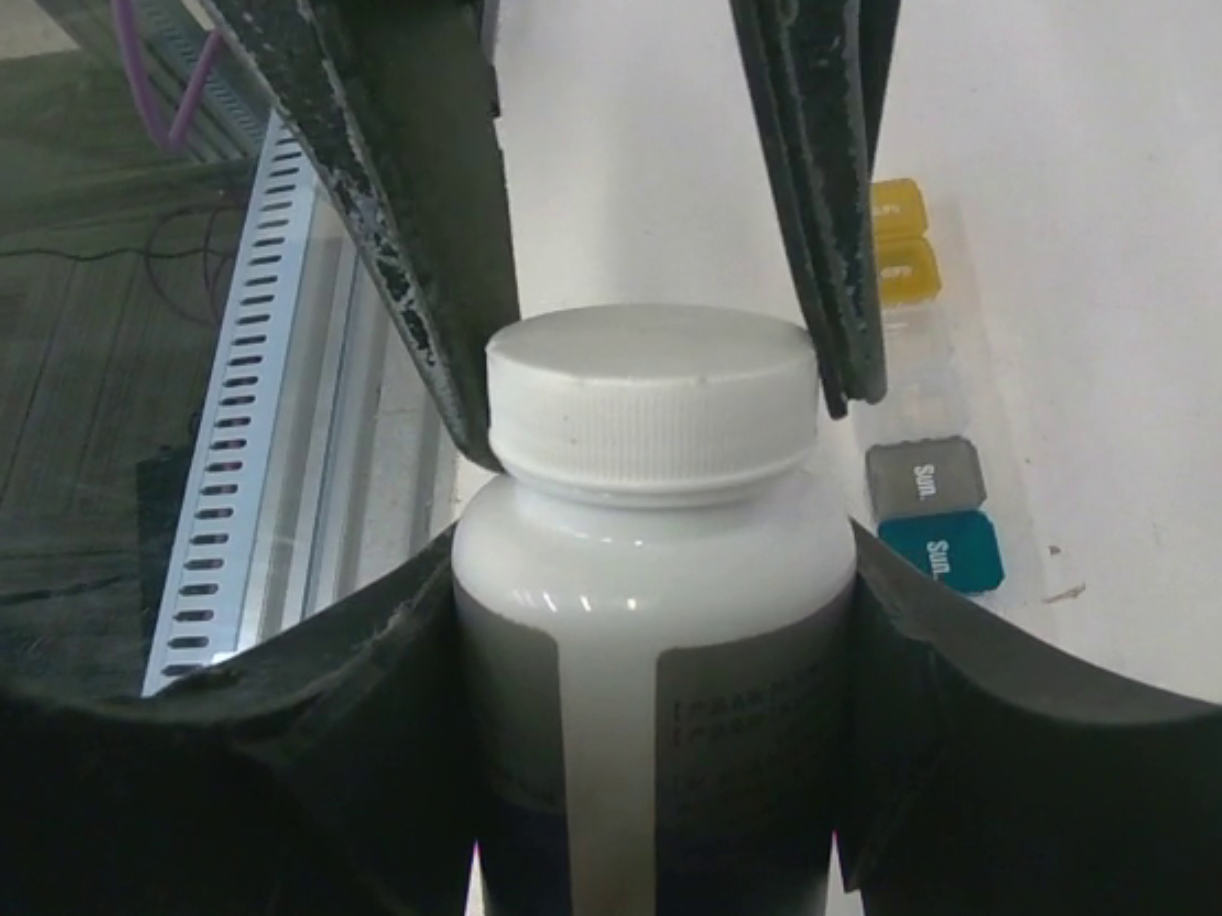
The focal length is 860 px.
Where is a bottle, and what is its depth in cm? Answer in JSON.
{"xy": [655, 566], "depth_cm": 8.8}
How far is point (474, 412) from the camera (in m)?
0.106
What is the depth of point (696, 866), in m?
0.096
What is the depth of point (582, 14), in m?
0.460
